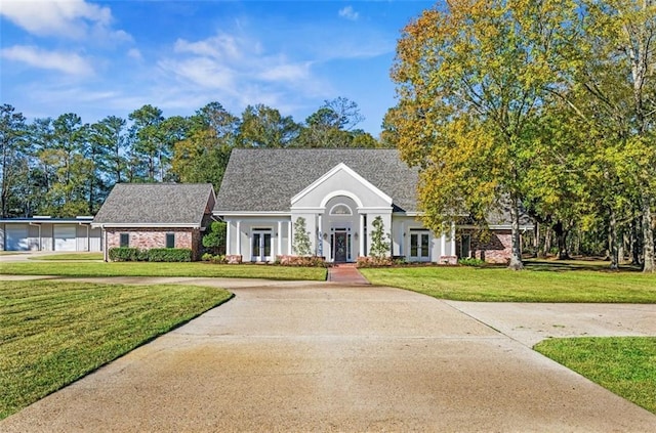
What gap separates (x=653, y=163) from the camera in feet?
82.9

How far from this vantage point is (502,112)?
26375 millimetres

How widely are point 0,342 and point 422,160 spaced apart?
2501 centimetres

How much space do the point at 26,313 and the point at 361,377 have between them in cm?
736

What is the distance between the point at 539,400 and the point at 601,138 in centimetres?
2538

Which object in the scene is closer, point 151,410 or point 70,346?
point 151,410

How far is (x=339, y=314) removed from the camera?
11.6m

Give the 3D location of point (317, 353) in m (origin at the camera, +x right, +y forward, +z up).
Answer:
(-0.15, 7.82, -1.96)

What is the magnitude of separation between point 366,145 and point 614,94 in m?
27.0

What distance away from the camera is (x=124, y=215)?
112ft

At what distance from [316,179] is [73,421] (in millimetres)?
29089

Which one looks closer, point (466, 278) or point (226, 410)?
point (226, 410)

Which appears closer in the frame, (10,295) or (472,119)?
(10,295)

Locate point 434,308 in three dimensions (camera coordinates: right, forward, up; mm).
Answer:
(2468, 12758, -2146)

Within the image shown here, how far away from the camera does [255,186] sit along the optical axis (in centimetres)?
3300

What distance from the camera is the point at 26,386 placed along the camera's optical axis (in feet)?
19.0

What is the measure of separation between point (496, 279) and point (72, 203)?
50.8 metres

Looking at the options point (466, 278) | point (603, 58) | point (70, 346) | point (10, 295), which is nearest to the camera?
point (70, 346)

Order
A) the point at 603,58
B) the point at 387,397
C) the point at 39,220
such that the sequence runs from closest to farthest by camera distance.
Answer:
1. the point at 387,397
2. the point at 603,58
3. the point at 39,220

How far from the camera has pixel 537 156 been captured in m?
25.5

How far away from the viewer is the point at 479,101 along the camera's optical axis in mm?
27047

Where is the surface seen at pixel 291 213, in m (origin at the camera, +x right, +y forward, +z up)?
(-2.00, 30.12, 0.17)

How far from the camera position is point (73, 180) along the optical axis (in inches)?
2397
